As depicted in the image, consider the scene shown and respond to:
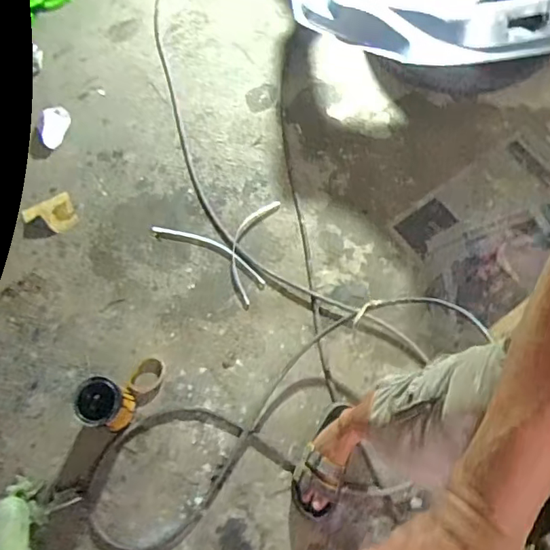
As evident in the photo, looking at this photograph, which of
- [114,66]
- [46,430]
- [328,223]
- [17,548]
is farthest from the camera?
[114,66]

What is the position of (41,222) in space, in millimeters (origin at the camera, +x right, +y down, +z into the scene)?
(-650, -146, 1476)

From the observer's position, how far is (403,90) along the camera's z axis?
155.4cm

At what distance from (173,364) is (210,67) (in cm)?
90.3

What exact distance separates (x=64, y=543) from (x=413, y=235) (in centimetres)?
111.8

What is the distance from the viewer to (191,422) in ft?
4.169

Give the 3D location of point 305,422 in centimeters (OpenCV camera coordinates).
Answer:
(7.4, 35.2, 126.8)

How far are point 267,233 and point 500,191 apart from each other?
64.7 cm

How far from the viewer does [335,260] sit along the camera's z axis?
55.08 inches

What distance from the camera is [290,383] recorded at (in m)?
1.302

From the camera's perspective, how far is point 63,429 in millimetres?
1281

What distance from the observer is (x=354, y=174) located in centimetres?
147.1

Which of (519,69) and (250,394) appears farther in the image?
(519,69)

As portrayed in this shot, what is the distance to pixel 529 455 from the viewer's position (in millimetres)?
295

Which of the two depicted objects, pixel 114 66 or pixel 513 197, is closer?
pixel 513 197

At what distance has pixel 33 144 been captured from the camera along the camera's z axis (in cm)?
155.3

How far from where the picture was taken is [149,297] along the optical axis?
54.67 inches

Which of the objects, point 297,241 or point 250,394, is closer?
point 250,394

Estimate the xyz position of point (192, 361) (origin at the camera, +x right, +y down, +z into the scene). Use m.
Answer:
(-0.205, 0.215, 1.322)

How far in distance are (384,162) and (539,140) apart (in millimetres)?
438

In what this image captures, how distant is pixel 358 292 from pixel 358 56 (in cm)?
71.8

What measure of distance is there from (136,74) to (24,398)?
3.293 feet

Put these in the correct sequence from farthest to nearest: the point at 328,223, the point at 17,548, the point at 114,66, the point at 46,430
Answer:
the point at 114,66 → the point at 328,223 → the point at 46,430 → the point at 17,548
